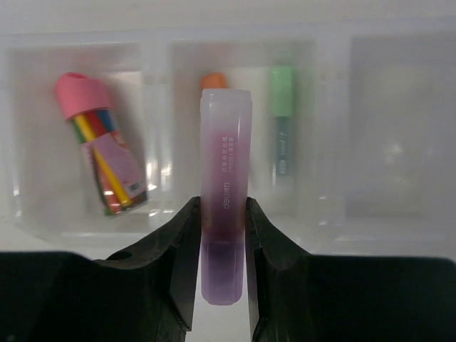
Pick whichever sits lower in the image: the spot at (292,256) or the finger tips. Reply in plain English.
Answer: In the image, the spot at (292,256) appears lower than the finger tips.
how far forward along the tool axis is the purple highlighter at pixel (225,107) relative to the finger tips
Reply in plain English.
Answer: The approach depth from the fingertips to the purple highlighter at pixel (225,107) is about 2.1 centimeters.
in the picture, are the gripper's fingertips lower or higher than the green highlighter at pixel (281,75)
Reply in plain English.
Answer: In the picture, the gripper's fingertips appear lower than the green highlighter at pixel (281,75).
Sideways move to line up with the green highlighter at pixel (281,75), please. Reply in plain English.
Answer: To line the gripper up with the green highlighter at pixel (281,75), it needs to move 4.7 centimeters right.
